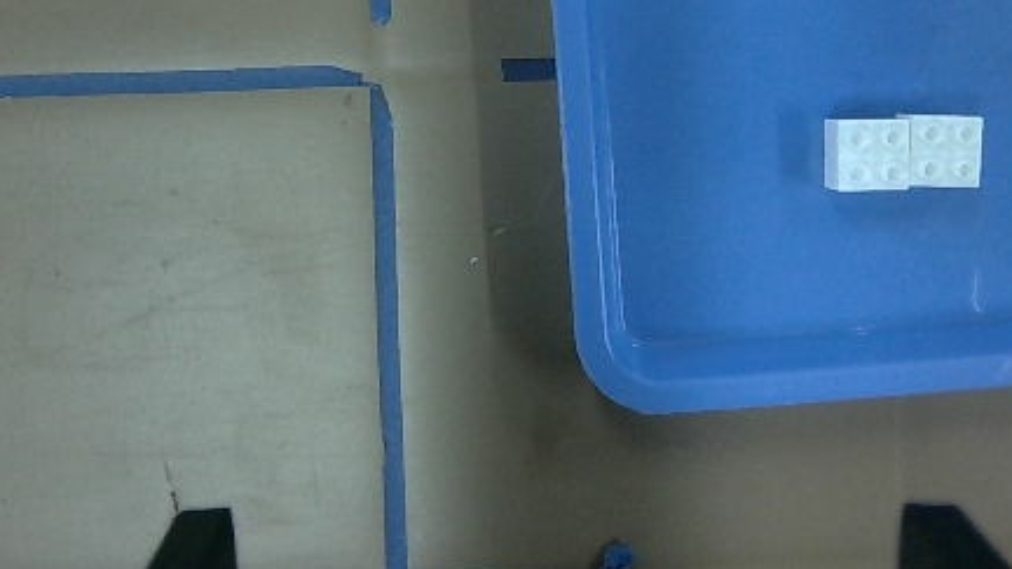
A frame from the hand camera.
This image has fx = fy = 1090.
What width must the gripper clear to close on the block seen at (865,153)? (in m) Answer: 0.04 metres
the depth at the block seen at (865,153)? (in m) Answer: 0.49 metres
